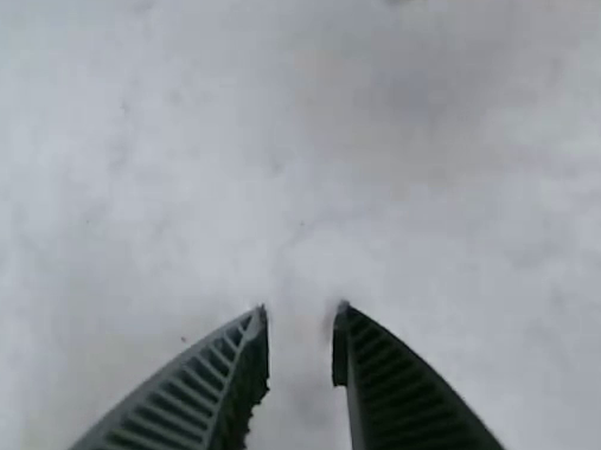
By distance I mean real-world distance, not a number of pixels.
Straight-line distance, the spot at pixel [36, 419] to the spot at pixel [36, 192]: 7.4 centimetres.
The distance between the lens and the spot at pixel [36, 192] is 18.3 centimetres.
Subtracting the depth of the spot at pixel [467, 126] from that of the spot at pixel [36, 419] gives 2.2 centimetres.
